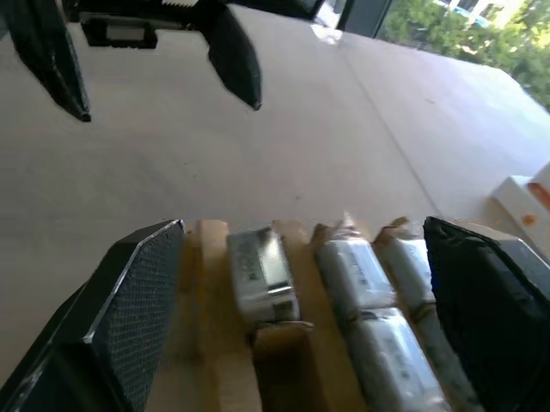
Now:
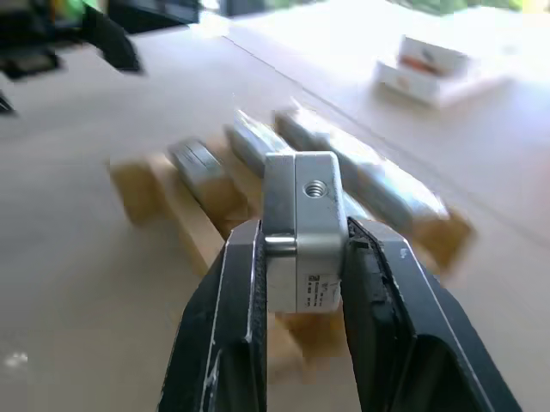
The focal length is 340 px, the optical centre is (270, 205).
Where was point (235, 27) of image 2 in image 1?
[354, 45]
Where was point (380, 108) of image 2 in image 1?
[485, 233]
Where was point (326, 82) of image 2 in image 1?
[433, 167]
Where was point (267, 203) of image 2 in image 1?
moved
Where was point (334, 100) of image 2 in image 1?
[436, 197]
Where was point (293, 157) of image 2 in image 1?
moved
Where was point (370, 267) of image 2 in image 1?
on the gripper
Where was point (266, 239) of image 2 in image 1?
out of view
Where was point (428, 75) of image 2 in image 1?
out of view
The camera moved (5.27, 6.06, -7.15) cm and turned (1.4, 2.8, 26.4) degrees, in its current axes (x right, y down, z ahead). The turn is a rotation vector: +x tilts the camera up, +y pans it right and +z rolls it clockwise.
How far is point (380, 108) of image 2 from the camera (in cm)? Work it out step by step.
Match in image 1: (485, 233)
Lens distortion: small
With the camera's turn undone = (485, 233) rotated by (-1.4, -2.8, -26.4) degrees = (455, 148)
Shift in x = 455 - 380 = 75 px
Pixels from centre = 455 - 270 = 185 px
Depth = (focal length * move right - pixels from centre * move ahead) / shift = (340 * 5.27 - 185 * (-7.15)) / 75 = (1791.8 - (-1322.75)) / 75 = 3114.55 / 75 = 41.5 cm
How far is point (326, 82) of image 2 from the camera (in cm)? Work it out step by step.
Match in image 1: (433, 167)
Lens distortion: small
With the camera's turn undone = (433, 167) rotated by (-1.4, -2.8, -26.4) degrees = (382, 113)
Shift in x = 382 - 326 = 56 px
Pixels from centre = 382 - 270 = 112 px
Depth = (focal length * move right - pixels from centre * move ahead) / shift = (340 * 5.27 - 112 * (-7.15)) / 56 = (1791.8 - (-800.8)) / 56 = 2592.6 / 56 = 46.3 cm
